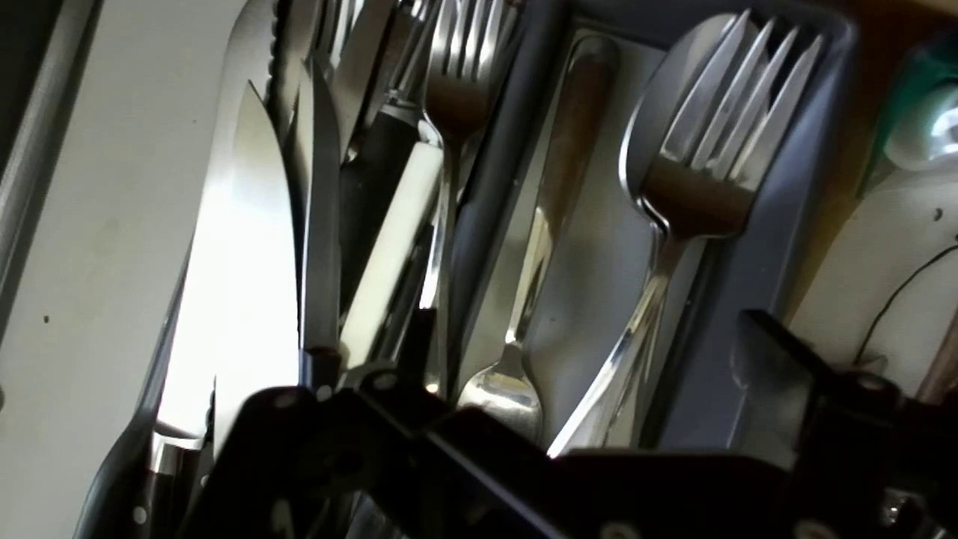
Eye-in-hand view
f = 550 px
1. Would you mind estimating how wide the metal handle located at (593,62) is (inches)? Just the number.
0.7
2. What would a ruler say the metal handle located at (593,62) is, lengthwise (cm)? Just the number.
13.5
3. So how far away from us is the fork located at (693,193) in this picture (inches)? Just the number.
8.5
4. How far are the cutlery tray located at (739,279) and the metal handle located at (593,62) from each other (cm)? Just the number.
10.8
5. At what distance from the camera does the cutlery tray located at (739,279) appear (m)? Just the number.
0.211
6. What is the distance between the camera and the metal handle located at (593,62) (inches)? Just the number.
9.2
